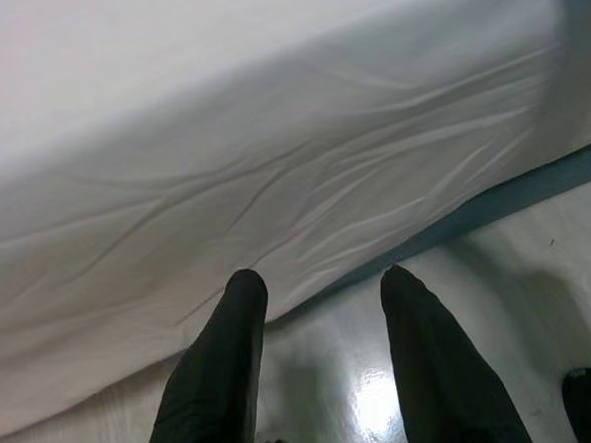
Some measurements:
### What's the depth to point x=440, y=107? Answer in a sentence.
From the lens, point x=440, y=107 is about 20.0 centimeters away.

### What's the depth to point x=423, y=313? Answer in a sentence.
From the lens, point x=423, y=313 is about 8.1 centimeters away.

### What's the depth to point x=299, y=383? Answer in a sentence.
From the lens, point x=299, y=383 is about 50.3 centimeters away.

### What's the depth to point x=424, y=36? Answer in a sentence.
From the lens, point x=424, y=36 is about 16.8 centimeters away.

### What's the depth to point x=282, y=48? Answer in a sentence.
From the lens, point x=282, y=48 is about 15.6 centimeters away.

### What's the depth to point x=118, y=324? Answer in a sentence.
From the lens, point x=118, y=324 is about 24.9 centimeters away.

### In this picture, how far from the camera is point x=298, y=95? Answer in a sentence.
The image puts point x=298, y=95 at a depth of 16.8 centimeters.

### how far is point x=298, y=95 from point x=423, y=313 in real life
Answer in a sentence.
A straight line from point x=423, y=313 to point x=298, y=95 would be 11.4 centimeters long.

